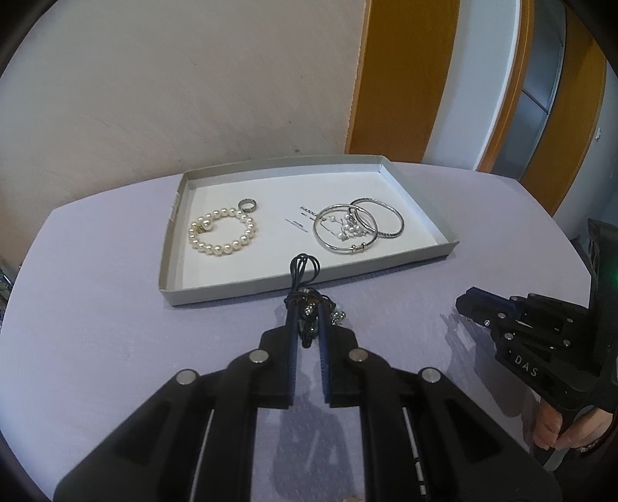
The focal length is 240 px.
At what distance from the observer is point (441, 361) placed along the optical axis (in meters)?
0.167

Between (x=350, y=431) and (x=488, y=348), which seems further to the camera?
(x=488, y=348)

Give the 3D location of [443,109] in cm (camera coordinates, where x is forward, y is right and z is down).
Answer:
(33.2, 25.6, -27.3)

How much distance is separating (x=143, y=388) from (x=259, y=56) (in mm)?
396

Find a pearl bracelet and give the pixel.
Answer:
(223, 231)

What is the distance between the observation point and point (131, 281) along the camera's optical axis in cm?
19.4

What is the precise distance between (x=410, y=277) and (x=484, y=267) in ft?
0.412

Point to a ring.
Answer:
(247, 205)

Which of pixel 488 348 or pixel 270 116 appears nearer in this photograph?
pixel 488 348

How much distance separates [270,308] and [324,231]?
4.15 inches

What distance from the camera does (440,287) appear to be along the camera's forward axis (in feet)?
0.721

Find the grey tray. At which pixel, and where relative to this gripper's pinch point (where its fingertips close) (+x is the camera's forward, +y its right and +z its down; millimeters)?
(232, 294), offset (56, -62, -1)

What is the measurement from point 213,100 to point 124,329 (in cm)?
31.2

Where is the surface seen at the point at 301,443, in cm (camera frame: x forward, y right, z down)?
(12.4, -0.5, 13.0)

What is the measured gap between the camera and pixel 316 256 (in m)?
0.233

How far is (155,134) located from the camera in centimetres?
27.9

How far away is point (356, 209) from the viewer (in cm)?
28.1

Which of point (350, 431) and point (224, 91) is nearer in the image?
point (350, 431)

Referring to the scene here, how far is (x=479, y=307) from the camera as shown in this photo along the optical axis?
0.504ft

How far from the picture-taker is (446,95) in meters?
0.308
